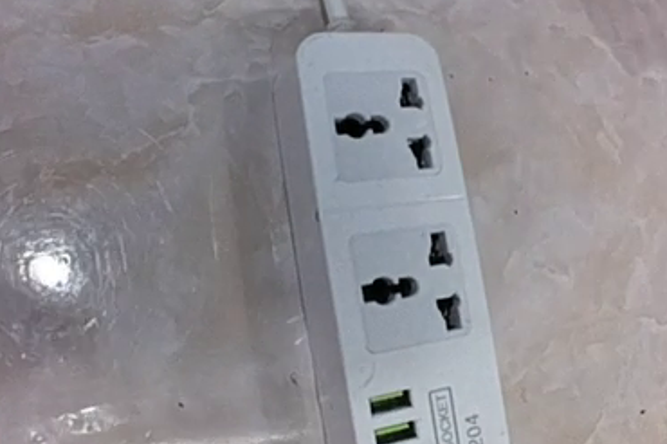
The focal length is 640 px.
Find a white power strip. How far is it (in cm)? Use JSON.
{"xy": [377, 192], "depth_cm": 18.9}
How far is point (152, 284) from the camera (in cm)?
18.8
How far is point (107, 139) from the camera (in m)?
0.192
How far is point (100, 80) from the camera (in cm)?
19.5
